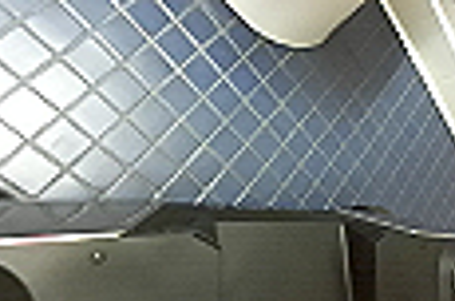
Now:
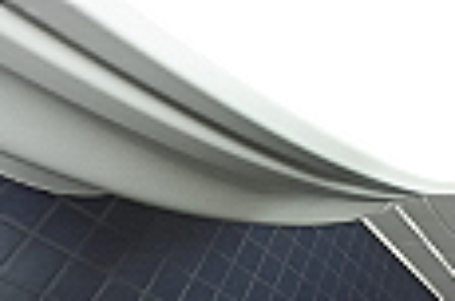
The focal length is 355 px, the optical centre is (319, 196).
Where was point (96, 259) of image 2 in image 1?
[274, 90]
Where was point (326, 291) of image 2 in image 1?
[417, 182]
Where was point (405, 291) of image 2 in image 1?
out of view
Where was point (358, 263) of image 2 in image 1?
[445, 171]
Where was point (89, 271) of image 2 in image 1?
[269, 97]
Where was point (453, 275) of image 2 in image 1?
out of view
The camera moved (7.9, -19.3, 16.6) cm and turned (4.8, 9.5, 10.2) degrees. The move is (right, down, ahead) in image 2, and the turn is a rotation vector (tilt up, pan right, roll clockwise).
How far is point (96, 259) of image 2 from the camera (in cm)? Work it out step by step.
Same point in image 1: (274, 90)
Lens distortion: small
With the camera's turn undone = (274, 90) rotated by (-4.8, -9.5, -10.2) degrees = (198, 133)
Disparity in y = 133 - 259 = -126 px
Pixels from centre = 133 - 196 = -63 px
Depth = (focal length · move down - pixels from centre · move ahead) / disparity = (355 · (-19.3) - (-63) · 16.6) / (-126) = (-6851.5 - (-1045.8)) / (-126) = -5805.7 / (-126) = 46.1 cm
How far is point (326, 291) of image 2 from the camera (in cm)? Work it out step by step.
Same point in image 1: (417, 182)
Lens distortion: small
With the camera's turn undone = (417, 182) rotated by (-4.8, -9.5, -10.2) degrees = (355, 200)
Disparity in y = 200 - 291 = -91 px
Pixels from centre = 200 - 196 = 4 px
Depth = (focal length · move down - pixels from centre · move ahead) / disparity = (355 · (-19.3) - 4 · 16.6) / (-91) = (-6851.5 - 66.4) / (-91) = -6917.9 / (-91) = 76.0 cm
